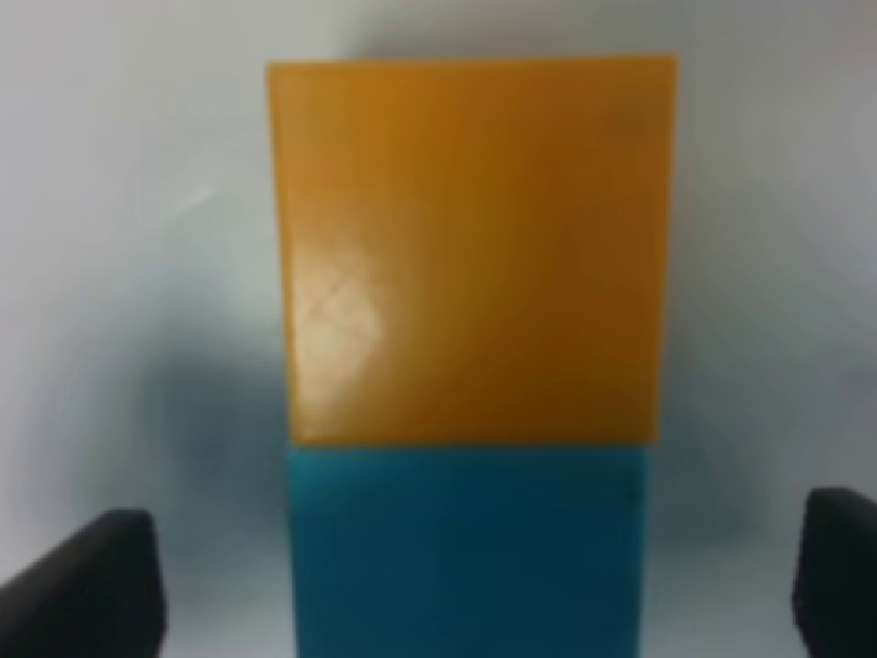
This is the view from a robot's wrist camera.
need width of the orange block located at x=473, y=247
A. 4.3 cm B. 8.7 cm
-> A.
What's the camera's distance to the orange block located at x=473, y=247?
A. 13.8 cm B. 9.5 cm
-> B.
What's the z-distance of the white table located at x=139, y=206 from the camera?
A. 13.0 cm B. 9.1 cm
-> A.
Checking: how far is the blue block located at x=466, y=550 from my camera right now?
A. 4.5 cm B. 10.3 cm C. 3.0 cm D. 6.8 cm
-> B.
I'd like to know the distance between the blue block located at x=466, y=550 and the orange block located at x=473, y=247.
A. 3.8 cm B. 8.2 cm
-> A.
